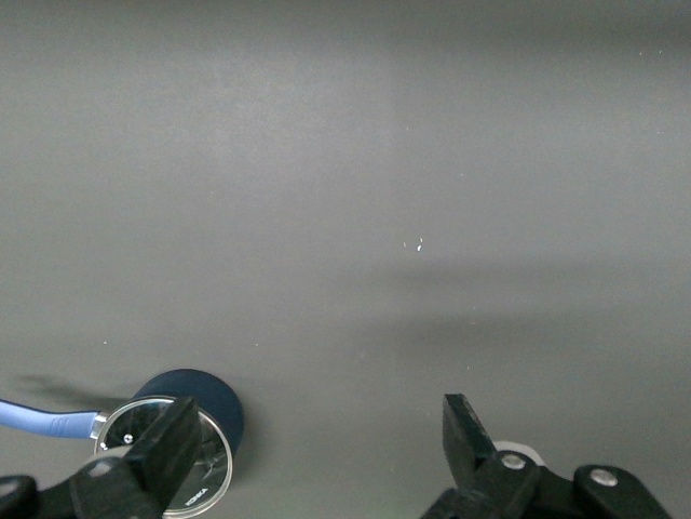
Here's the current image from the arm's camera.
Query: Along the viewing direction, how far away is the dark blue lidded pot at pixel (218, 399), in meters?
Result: 0.548
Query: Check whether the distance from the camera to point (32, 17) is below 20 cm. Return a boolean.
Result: false
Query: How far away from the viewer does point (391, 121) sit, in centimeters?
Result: 50.4
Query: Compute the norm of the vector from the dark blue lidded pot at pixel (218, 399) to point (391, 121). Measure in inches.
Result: 16.4
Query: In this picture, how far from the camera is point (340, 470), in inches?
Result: 24.1
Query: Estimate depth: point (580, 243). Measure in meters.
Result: 0.535
